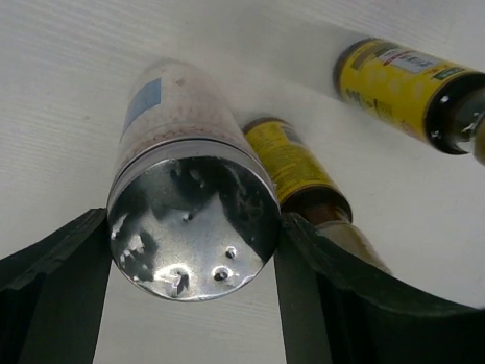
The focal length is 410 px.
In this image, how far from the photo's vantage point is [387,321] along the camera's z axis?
0.063 metres

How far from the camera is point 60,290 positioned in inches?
3.51

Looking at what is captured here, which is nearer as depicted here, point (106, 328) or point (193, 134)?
point (193, 134)

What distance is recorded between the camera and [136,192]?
121 millimetres

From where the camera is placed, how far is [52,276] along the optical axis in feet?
0.274

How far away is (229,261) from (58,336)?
2.42 inches

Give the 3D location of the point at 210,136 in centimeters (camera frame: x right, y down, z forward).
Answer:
(-1.0, -1.5, 13.0)

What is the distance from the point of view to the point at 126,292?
31.3cm

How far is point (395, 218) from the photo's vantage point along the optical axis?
12.97 inches

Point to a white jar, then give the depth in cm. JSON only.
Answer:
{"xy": [179, 125], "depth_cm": 13.8}

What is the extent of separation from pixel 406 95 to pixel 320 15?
9.0 centimetres

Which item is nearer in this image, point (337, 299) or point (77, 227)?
point (337, 299)

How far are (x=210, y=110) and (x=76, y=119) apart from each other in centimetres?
12.9

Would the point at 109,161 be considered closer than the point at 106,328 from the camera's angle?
Yes

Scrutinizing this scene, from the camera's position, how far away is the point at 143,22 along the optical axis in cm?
23.4

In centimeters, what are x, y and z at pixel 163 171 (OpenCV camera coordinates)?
(-2.4, -0.3, 11.9)

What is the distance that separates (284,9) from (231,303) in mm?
224

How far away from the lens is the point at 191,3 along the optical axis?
235 millimetres
